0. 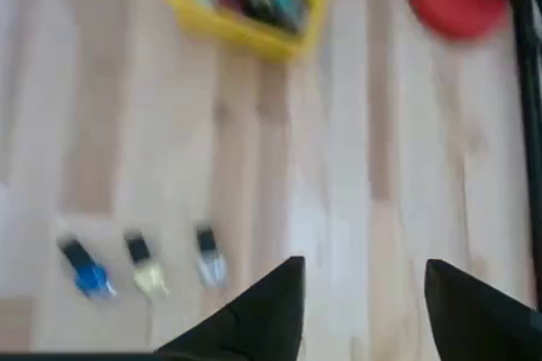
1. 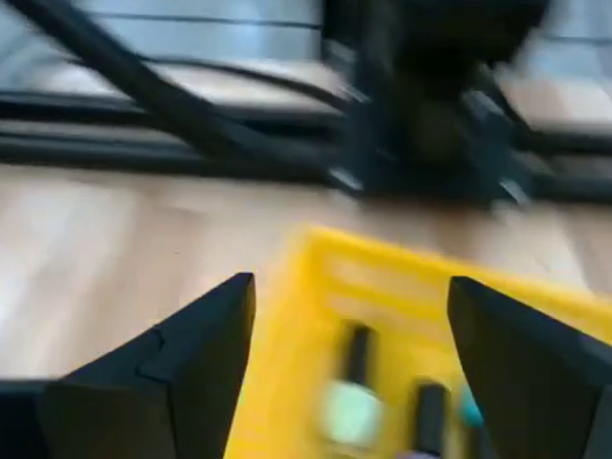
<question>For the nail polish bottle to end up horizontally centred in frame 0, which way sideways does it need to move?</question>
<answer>right</answer>
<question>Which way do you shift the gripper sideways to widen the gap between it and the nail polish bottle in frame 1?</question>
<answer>left</answer>
